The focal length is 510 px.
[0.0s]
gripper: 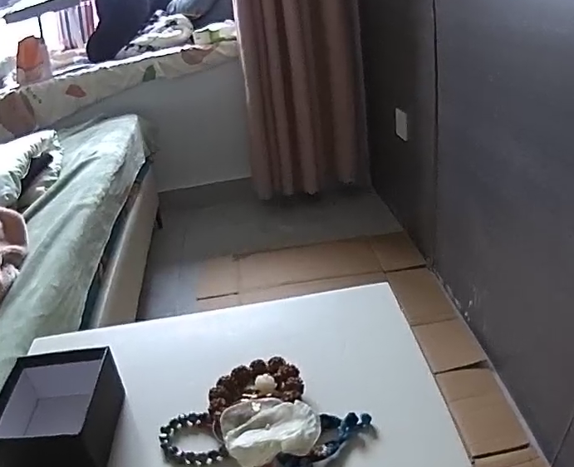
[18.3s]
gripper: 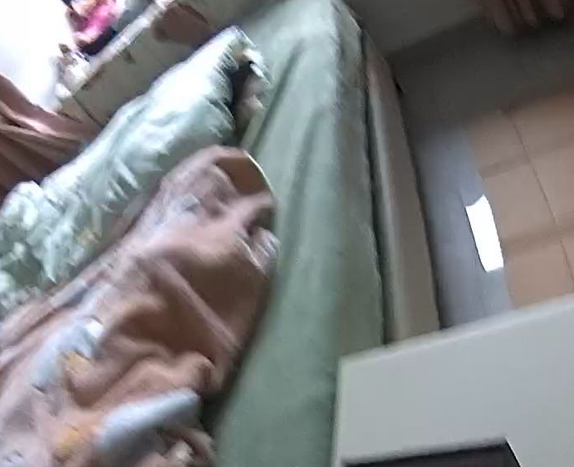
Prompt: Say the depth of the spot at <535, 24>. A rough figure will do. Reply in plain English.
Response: Looking through the camera, the spot at <535, 24> is about 1.42 m away.

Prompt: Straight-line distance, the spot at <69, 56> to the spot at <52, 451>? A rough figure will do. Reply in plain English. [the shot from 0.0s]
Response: The Euclidean distance from the spot at <69, 56> to the spot at <52, 451> measures 2.28 m.

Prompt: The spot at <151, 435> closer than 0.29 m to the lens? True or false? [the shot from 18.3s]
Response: False.

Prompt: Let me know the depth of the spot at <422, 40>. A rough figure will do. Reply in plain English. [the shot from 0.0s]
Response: The spot at <422, 40> appears at a camera distance of 1.24 m.

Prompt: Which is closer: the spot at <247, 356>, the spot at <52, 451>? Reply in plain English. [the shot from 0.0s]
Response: Of the two, the spot at <247, 356> and the spot at <52, 451>, the one nearest the camera is the spot at <52, 451>.

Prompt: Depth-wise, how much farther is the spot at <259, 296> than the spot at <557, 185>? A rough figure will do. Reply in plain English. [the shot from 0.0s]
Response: Subtracting the depth of the spot at <557, 185> from that of the spot at <259, 296> gives 0.66 m.

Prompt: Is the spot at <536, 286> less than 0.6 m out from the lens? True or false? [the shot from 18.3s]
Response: False.

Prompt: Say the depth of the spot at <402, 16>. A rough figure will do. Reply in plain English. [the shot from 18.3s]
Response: The spot at <402, 16> lies at roughly 1.55 m from the camera.

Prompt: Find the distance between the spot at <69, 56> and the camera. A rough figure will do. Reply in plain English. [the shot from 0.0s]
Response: The spot at <69, 56> appears at a camera distance of 2.20 m.

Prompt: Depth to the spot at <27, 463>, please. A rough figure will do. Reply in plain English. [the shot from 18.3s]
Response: The spot at <27, 463> sits 0.48 m from the camera.

